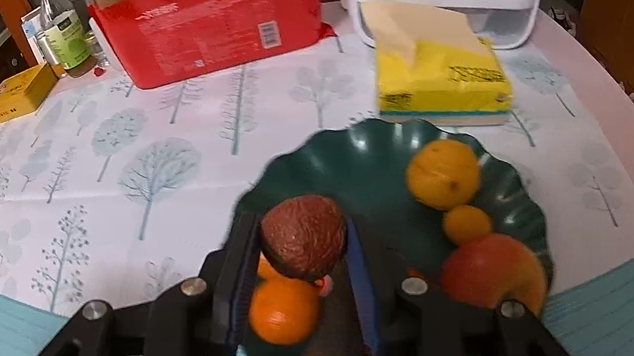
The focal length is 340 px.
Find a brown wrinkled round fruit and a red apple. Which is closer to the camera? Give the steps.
Brown wrinkled round fruit: at (304, 243), depth ≈ 10.6 cm
Red apple: at (493, 271), depth ≈ 15.2 cm
Compare the depths: 10.6 < 15.2
Closer to the camera: brown wrinkled round fruit
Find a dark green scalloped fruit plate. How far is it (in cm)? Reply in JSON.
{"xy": [356, 147], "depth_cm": 28.9}
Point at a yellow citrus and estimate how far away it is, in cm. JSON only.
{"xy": [444, 172], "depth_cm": 22.1}
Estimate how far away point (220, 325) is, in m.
0.07
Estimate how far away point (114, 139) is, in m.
0.38
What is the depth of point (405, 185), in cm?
26.6
